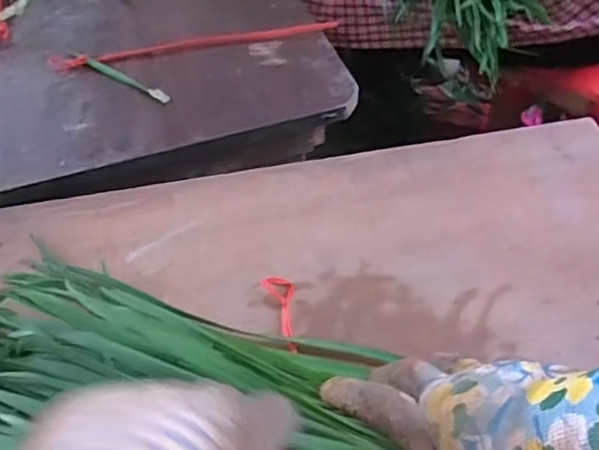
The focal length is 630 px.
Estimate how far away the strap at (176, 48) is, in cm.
68.6
